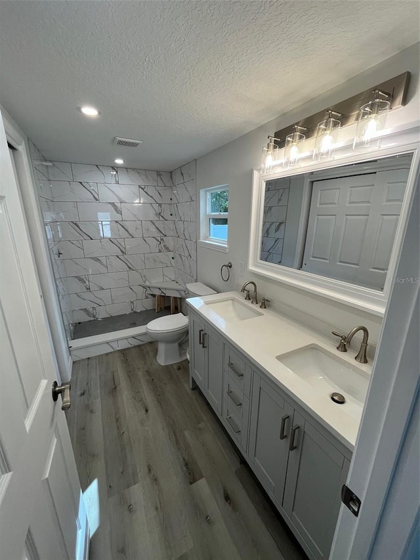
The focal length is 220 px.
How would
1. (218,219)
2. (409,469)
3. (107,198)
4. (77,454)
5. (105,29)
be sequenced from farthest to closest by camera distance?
(107,198) → (218,219) → (77,454) → (105,29) → (409,469)

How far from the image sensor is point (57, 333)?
6.81 feet

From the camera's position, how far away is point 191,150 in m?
2.29

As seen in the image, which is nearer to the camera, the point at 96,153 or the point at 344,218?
the point at 344,218

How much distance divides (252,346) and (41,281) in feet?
6.09

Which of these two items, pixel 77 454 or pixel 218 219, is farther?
pixel 218 219

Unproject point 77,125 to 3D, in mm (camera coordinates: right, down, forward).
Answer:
(-984, -1146, 1640)

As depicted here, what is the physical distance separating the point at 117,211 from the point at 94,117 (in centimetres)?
181

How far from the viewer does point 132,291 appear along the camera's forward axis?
140 inches

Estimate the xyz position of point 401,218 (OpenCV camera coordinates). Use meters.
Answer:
(0.85, -0.27, 0.98)

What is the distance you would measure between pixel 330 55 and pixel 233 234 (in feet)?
4.29

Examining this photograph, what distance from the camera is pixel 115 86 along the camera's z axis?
45.5 inches

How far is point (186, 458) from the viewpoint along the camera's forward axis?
1.53 meters

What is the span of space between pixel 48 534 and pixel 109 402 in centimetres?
145

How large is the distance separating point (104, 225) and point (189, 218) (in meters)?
1.27

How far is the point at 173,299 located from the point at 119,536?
8.59 ft

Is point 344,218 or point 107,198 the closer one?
point 344,218

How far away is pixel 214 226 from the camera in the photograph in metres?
2.64

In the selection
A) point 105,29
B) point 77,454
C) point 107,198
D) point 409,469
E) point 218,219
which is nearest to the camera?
point 409,469

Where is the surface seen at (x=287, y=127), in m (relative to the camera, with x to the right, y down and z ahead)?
(0.50, -0.98, 1.42)

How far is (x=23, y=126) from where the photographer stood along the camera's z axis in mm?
1656

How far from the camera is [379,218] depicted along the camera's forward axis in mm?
1055

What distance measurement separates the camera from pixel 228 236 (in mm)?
2178
